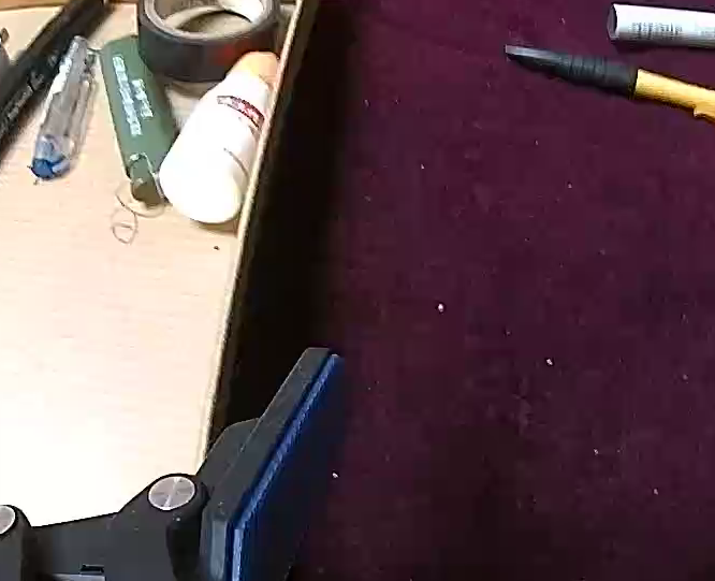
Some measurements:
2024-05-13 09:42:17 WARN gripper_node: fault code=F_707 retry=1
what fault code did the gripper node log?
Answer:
the gripper node logged fault code F_707.
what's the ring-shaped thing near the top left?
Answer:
a roll of dark tape
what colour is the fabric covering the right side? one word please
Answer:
maroon
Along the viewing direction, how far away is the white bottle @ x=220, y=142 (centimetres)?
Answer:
19
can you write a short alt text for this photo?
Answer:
a black and blue gripper finger hovers near a pale wooden surface with small items on it, next to a dark maroon cloth.
